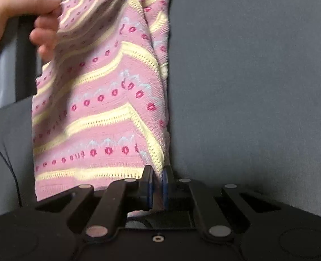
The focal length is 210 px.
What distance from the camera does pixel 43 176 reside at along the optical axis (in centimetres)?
22.1

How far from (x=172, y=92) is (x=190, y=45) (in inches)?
2.11

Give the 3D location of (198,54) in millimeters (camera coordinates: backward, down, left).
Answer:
(-195, -74, -37)

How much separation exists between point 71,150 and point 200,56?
163 mm

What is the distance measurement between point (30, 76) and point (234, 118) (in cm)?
18.6

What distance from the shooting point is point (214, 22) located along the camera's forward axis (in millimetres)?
194

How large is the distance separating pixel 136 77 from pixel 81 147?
0.09 metres

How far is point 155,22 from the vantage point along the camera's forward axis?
0.22 m

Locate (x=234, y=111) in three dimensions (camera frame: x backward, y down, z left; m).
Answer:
(-0.168, -0.015, -0.062)

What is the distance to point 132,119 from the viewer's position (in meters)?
0.18

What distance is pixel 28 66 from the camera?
6.28 inches

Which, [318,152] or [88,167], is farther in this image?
[88,167]

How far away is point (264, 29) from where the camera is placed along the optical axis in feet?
0.55

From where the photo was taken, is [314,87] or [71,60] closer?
[314,87]

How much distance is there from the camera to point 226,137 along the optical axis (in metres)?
0.17

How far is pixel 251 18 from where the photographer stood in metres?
0.18

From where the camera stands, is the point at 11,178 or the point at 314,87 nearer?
the point at 314,87
